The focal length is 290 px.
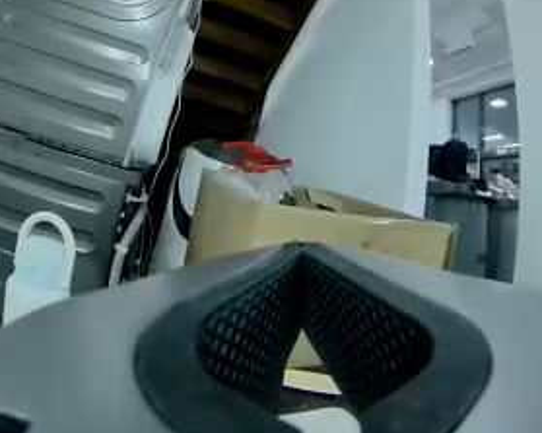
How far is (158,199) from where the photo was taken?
169.0 cm

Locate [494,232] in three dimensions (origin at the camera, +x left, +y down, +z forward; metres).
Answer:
(-1.115, 0.157, 1.312)

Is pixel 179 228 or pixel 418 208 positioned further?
pixel 179 228

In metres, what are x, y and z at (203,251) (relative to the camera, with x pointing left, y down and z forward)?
(0.169, 0.091, 0.765)

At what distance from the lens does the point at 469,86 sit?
16.684 ft

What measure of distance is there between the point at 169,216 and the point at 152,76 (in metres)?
0.908

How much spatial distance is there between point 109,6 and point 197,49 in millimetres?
1535

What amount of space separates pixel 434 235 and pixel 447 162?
0.731 m

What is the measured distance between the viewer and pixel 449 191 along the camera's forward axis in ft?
3.574

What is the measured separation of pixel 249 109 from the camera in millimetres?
2362

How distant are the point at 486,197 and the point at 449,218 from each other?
9.11 inches

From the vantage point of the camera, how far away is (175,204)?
1442 mm

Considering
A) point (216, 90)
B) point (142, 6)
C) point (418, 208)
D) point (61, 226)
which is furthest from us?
point (216, 90)

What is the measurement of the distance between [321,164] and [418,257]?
863 millimetres

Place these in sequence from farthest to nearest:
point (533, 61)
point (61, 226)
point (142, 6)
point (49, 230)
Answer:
point (533, 61)
point (142, 6)
point (49, 230)
point (61, 226)

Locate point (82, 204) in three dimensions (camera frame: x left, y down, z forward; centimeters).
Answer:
(42.9, -0.2, 63.7)

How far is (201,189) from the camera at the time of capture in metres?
0.888

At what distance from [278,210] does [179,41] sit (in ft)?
2.074

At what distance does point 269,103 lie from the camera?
244.6cm

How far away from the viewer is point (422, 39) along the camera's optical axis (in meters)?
0.885

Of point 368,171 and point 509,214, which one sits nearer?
point 368,171

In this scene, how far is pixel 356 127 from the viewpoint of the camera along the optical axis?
1192 millimetres

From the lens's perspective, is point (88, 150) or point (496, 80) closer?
point (88, 150)
